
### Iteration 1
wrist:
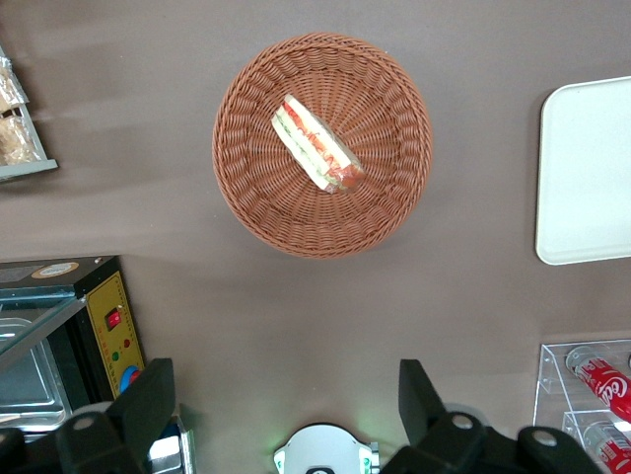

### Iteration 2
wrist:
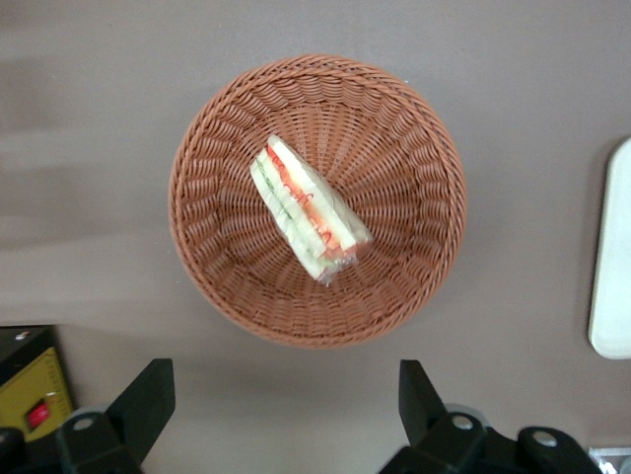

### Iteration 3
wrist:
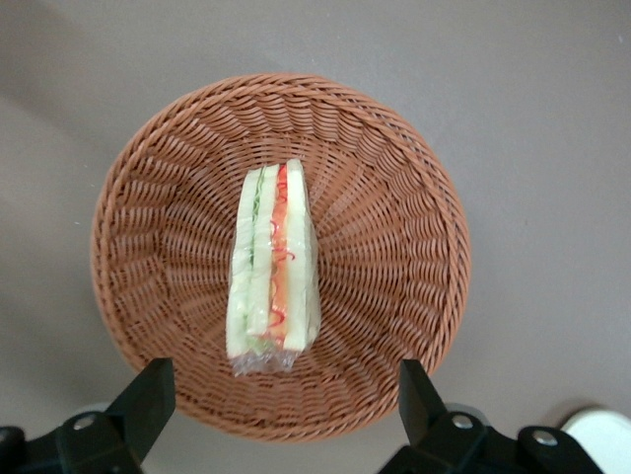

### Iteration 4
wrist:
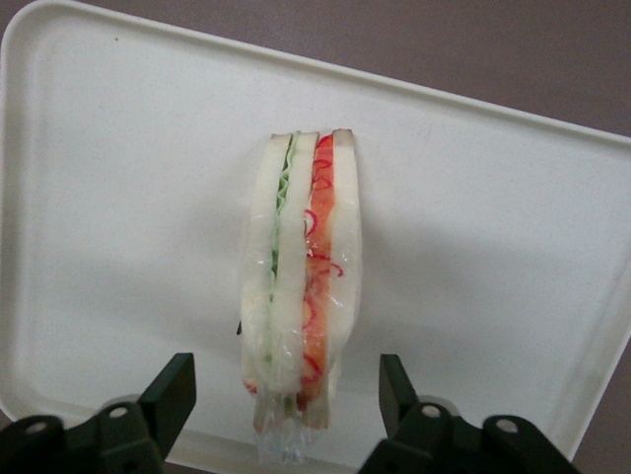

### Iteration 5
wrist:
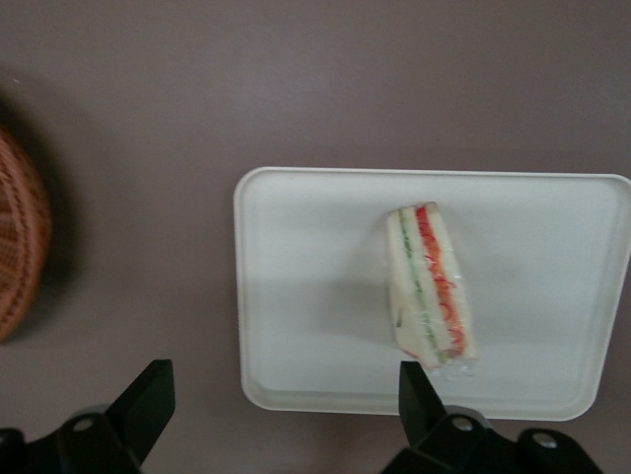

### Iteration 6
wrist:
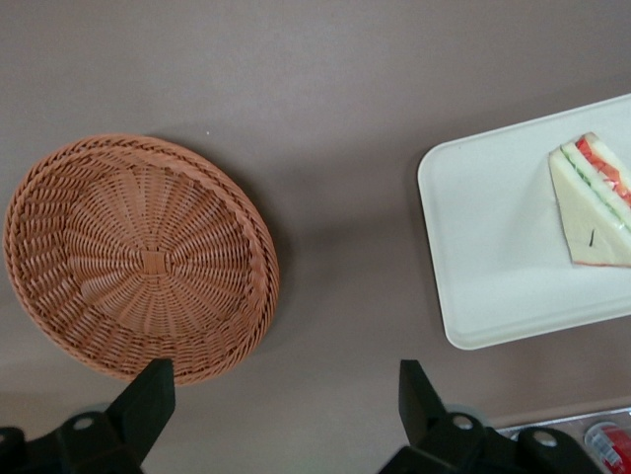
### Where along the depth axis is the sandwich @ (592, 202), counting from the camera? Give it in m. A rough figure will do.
approx. 0.38 m

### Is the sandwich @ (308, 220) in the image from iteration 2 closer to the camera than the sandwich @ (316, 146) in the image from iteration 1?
yes

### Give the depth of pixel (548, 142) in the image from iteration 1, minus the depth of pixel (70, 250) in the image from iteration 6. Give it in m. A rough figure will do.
0.10 m

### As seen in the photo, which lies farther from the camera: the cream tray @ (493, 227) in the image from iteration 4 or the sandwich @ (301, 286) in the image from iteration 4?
the cream tray

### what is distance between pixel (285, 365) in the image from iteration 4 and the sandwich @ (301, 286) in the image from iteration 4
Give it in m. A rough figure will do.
approx. 0.03 m

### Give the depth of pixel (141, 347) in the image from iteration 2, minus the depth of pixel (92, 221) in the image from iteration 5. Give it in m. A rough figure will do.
0.10 m

